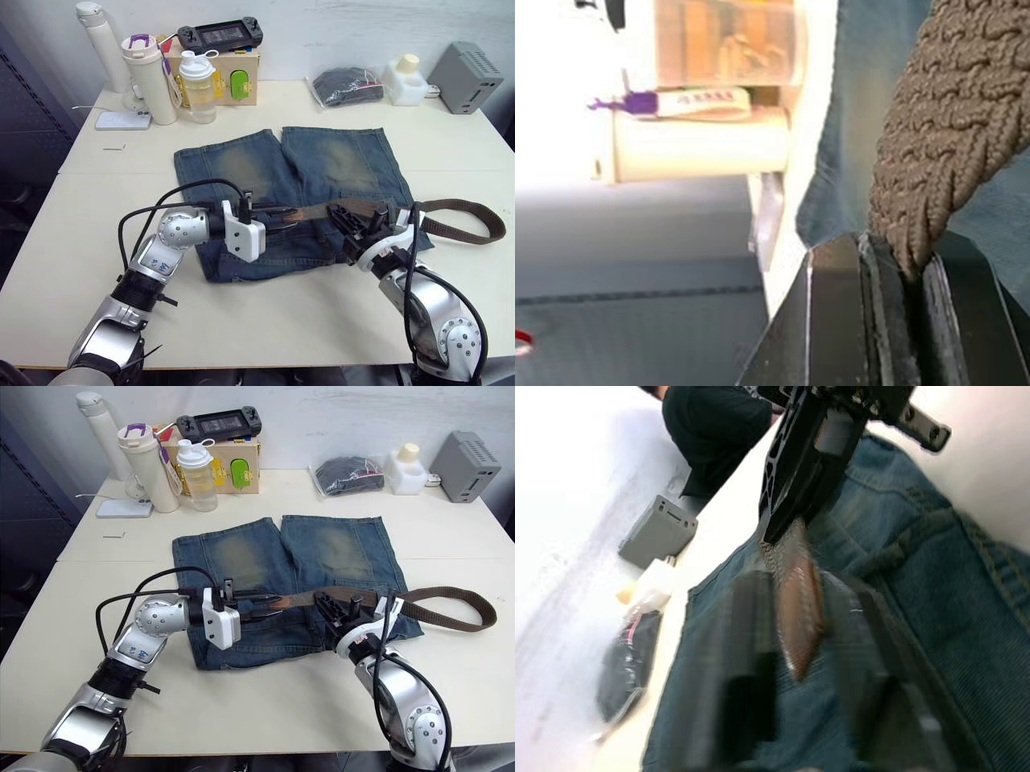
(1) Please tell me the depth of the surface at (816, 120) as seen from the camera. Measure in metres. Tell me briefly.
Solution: Roughly 0.485 metres from the viewpoint.
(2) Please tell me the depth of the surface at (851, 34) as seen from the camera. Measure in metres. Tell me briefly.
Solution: Roughly 0.377 metres from the viewpoint.
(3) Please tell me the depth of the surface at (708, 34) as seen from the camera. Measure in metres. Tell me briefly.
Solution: Roughly 0.468 metres from the viewpoint.
